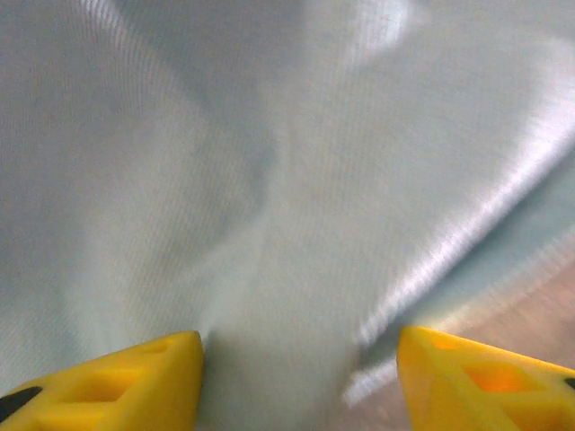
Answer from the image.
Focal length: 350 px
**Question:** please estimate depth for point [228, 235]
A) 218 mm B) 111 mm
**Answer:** B)

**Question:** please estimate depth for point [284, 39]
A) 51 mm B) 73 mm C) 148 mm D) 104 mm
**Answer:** D)

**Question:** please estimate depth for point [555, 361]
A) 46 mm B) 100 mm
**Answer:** B)

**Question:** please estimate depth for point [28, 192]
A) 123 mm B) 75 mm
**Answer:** A)

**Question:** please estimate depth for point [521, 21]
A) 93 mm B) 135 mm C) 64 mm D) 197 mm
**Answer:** A)

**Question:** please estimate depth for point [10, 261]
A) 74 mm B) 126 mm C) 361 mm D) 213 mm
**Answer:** B)

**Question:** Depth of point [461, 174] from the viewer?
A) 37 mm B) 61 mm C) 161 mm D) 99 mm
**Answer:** D)

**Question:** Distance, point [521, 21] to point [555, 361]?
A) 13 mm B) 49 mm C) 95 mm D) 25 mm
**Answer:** C)

